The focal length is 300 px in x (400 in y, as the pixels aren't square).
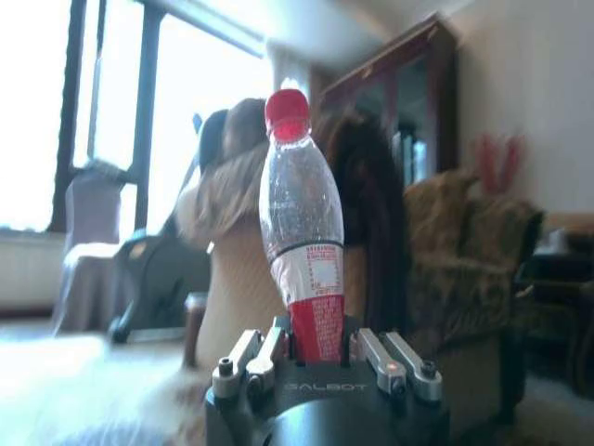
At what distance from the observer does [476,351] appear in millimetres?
924

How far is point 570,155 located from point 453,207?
1.516 m

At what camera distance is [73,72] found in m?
2.488

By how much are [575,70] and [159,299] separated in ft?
9.944

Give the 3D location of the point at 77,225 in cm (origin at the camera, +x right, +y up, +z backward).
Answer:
(-168.6, 1.7, -224.3)

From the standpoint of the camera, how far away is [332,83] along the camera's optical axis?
12.614 ft

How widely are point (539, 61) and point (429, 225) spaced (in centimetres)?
188.4

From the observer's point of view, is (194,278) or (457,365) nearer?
(457,365)

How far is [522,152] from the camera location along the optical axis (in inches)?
89.55

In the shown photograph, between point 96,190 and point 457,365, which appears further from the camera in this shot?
point 96,190

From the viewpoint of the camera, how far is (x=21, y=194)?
225.1 centimetres

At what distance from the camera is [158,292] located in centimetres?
194.0

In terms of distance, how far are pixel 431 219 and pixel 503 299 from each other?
1.188 ft

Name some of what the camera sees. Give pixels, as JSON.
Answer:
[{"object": "clear bottle", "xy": [303, 232]}]

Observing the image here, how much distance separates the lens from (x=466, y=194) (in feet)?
4.081

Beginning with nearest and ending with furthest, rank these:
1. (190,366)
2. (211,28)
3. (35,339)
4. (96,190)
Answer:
1. (190,366)
2. (35,339)
3. (96,190)
4. (211,28)

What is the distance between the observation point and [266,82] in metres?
3.456

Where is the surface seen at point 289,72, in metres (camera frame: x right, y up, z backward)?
(-0.158, 1.398, -3.602)
